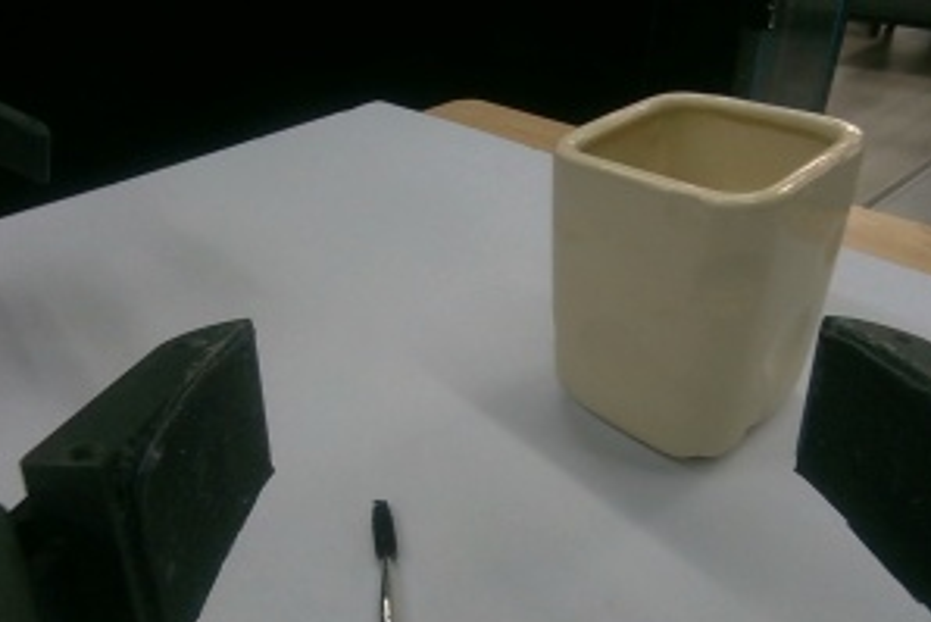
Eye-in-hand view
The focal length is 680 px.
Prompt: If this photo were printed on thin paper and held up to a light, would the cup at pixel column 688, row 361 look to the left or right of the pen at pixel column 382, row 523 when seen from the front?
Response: Right

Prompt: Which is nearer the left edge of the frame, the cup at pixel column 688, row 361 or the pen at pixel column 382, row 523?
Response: The pen

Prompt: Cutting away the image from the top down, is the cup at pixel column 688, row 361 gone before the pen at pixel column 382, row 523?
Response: Yes

